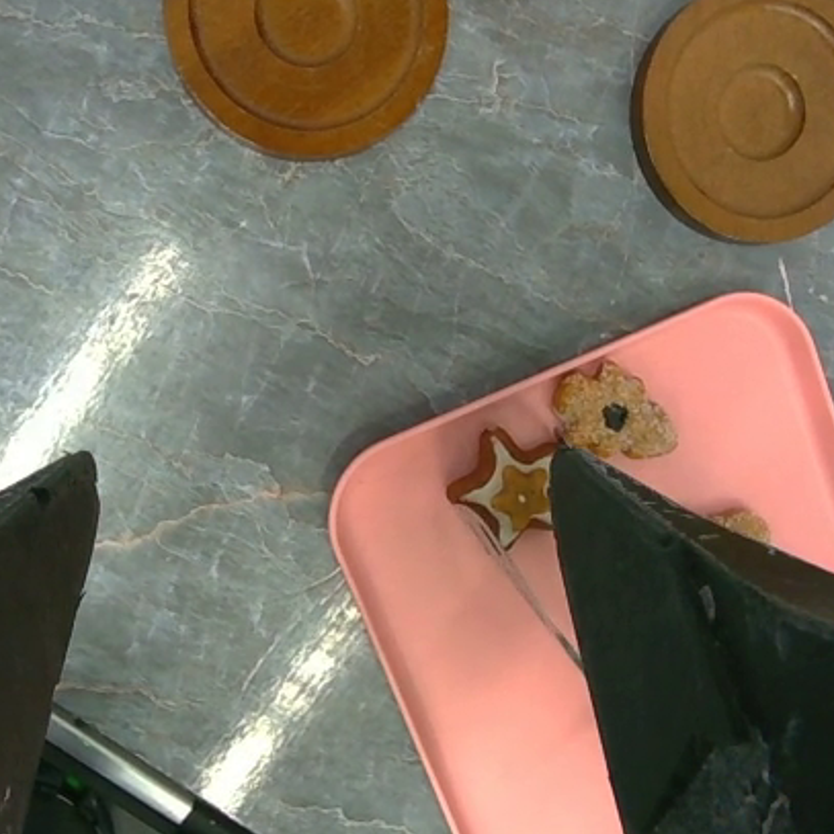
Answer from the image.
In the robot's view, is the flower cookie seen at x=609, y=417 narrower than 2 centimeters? No
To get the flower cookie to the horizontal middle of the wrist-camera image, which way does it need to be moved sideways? Left
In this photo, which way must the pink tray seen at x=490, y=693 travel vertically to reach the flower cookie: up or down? Up
